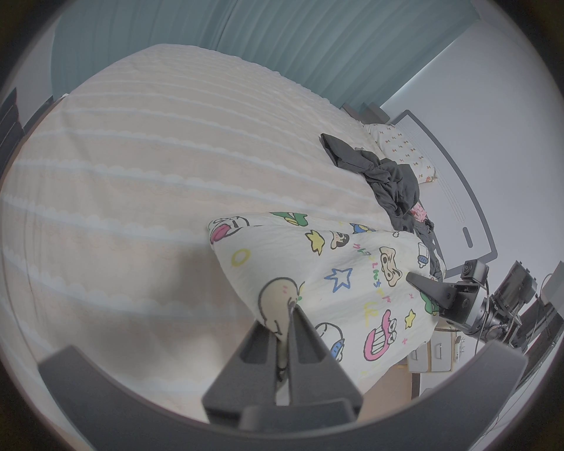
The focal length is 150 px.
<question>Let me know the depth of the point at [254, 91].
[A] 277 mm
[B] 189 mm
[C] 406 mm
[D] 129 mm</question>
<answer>C</answer>
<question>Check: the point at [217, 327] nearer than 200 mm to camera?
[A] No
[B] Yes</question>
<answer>B</answer>
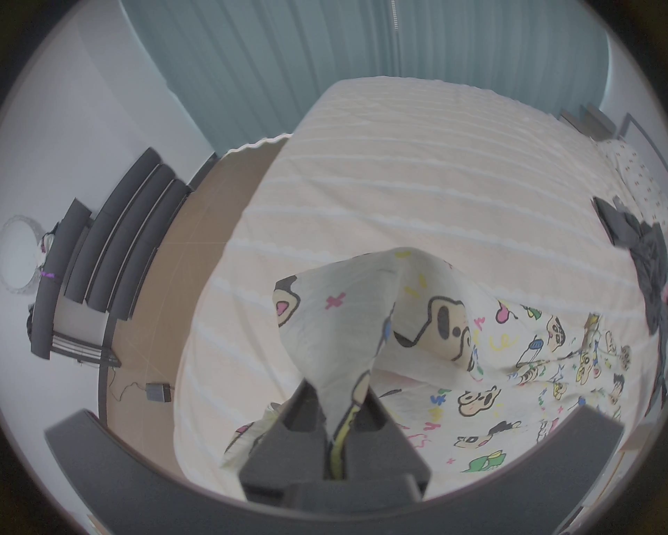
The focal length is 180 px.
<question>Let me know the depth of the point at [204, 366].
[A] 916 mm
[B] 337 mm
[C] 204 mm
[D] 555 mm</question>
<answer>C</answer>
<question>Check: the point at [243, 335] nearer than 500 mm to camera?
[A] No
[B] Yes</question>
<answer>B</answer>
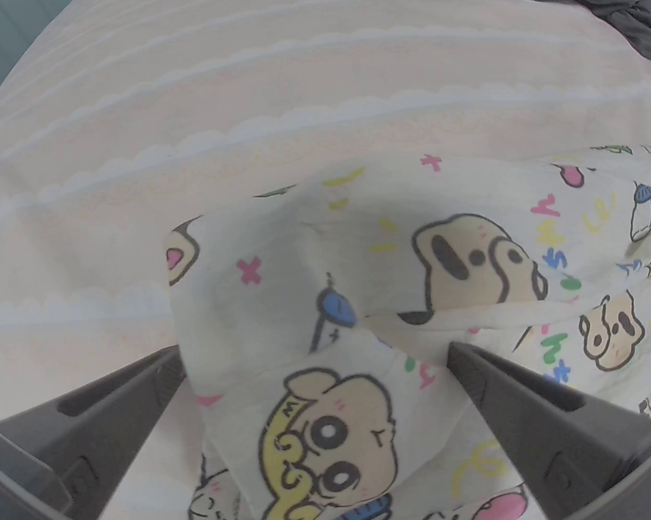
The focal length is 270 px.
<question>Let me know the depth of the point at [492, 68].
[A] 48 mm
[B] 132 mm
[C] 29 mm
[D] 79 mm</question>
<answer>B</answer>
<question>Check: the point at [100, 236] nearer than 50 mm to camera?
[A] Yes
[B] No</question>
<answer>B</answer>
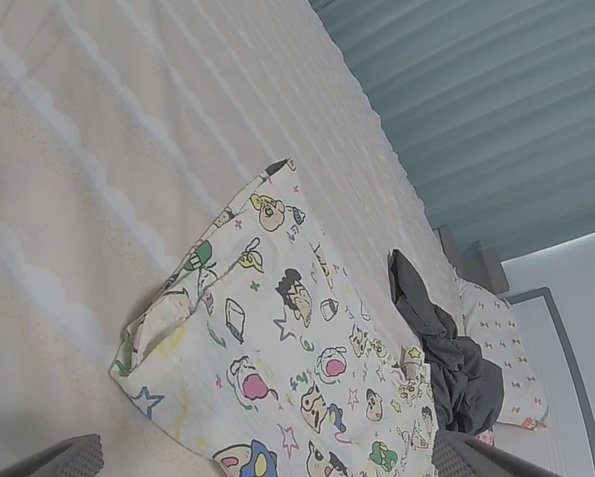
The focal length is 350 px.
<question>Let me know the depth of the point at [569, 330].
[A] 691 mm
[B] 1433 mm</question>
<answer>B</answer>
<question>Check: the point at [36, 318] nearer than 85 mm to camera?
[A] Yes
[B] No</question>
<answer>B</answer>
